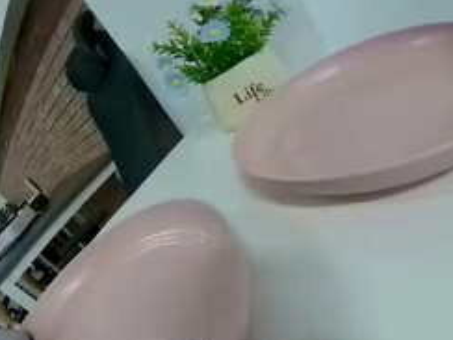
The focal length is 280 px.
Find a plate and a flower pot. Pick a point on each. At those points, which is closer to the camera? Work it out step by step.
Plate: pixel (398, 108), depth ≈ 21.3 cm
Flower pot: pixel (253, 78), depth ≈ 33.7 cm
Comparison: 21.3 < 33.7
Answer: plate
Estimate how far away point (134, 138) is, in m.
0.749
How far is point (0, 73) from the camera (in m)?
1.104
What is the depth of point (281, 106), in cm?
29.4
